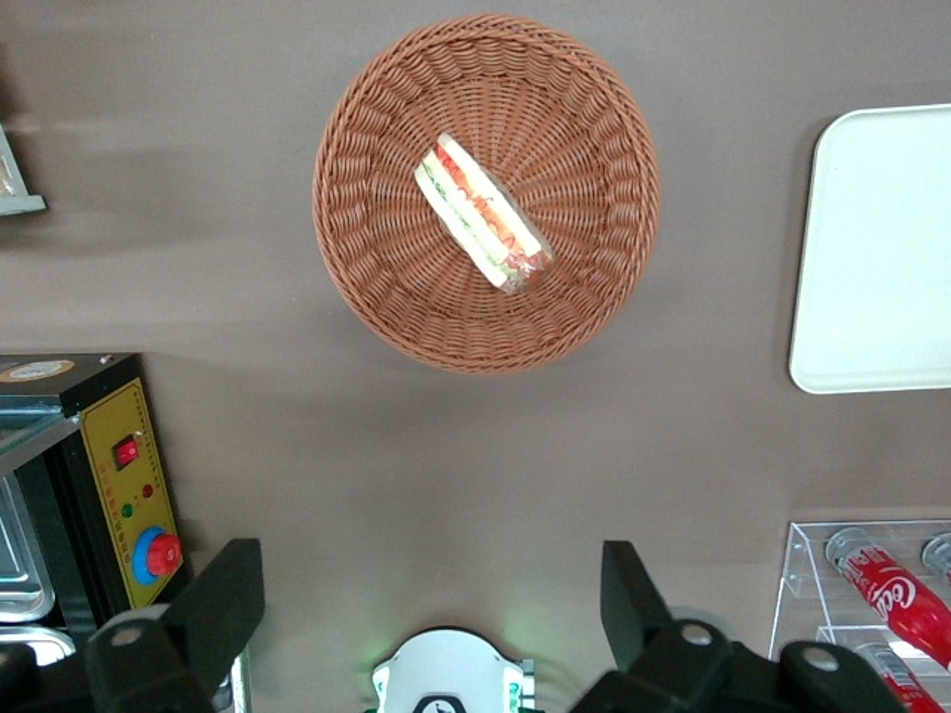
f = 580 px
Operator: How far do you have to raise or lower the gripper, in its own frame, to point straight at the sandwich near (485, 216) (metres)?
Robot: 0.118m up
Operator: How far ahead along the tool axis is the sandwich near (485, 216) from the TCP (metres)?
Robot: 0.307m
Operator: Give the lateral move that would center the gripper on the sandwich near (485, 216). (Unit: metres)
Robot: 0.018m to the right
